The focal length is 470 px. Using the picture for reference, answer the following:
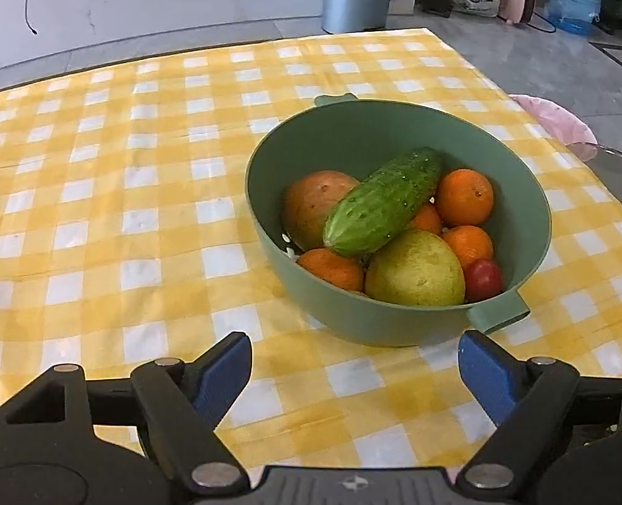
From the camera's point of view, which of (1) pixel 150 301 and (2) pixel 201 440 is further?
(1) pixel 150 301

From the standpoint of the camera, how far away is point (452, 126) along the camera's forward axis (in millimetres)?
343

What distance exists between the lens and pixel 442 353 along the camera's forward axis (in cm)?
29.8

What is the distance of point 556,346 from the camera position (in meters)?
0.30

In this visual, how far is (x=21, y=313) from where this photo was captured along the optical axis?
30.2cm

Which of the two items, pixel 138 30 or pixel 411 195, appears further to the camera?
pixel 138 30

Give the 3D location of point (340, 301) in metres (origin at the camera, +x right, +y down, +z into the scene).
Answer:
(0.015, 0.025, 0.238)

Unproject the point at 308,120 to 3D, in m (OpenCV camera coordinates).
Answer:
(-0.003, -0.098, 0.339)

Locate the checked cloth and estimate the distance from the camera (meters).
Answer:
(41,217), 0.368 meters

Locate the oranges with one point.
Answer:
(465, 196)

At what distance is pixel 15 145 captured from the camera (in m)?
0.44

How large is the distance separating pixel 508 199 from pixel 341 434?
0.670ft

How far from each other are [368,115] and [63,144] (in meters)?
0.32

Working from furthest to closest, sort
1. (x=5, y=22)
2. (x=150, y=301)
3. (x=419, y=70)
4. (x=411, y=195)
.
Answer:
1. (x=5, y=22)
2. (x=419, y=70)
3. (x=150, y=301)
4. (x=411, y=195)

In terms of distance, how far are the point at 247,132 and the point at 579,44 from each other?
2.17 m

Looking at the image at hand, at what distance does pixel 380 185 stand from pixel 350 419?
0.463ft

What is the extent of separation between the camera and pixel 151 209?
0.38m

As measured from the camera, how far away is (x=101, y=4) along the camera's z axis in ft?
4.68

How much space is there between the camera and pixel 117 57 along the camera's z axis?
1478 millimetres

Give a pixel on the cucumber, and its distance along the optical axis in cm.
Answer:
(383, 201), 26.3 cm

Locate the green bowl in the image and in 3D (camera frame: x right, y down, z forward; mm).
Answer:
[533, 211], at (153, -27, 293)
